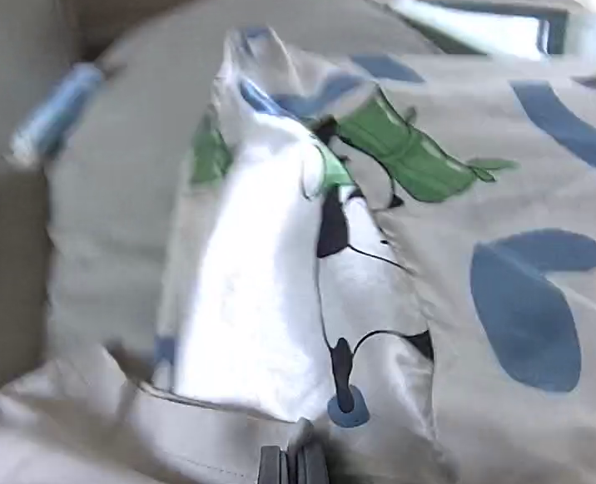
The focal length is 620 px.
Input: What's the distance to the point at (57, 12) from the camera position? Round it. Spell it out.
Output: forty-nine centimetres
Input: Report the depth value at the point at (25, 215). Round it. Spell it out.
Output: forty-four centimetres
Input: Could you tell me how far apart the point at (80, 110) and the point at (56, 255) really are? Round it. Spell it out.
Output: seventeen centimetres
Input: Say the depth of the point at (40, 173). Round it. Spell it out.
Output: fifty centimetres
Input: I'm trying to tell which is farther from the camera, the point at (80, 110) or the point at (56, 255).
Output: the point at (80, 110)
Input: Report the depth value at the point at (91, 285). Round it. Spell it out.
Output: thirty-five centimetres
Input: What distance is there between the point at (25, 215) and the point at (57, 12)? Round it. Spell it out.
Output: nineteen centimetres
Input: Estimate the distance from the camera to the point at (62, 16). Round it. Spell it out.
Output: forty-nine centimetres
